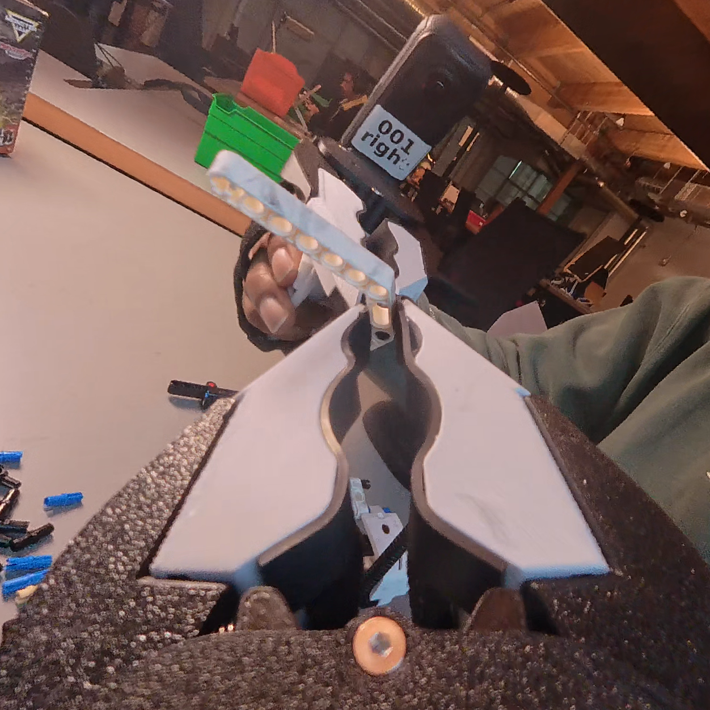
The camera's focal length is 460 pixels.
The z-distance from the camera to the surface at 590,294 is 168.7 in.
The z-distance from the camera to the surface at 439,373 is 4.0 in.
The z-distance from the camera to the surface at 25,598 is 7.6 in.
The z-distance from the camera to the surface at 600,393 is 15.7 in.
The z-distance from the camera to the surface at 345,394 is 3.9 in.
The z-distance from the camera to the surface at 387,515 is 9.4 in.
